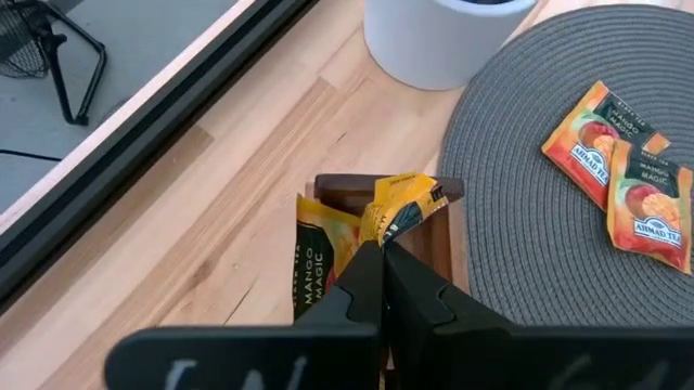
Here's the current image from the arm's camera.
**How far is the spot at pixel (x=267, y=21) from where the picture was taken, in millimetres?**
224 millimetres.

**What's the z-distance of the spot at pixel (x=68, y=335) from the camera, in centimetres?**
18.4 centimetres.

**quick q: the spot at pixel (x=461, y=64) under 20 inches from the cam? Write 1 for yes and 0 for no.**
1

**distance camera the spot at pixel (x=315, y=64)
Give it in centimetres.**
23.7 centimetres.

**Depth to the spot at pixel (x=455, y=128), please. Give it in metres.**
0.237 metres.

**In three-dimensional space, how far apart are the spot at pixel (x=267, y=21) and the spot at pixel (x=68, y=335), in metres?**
0.213 metres.

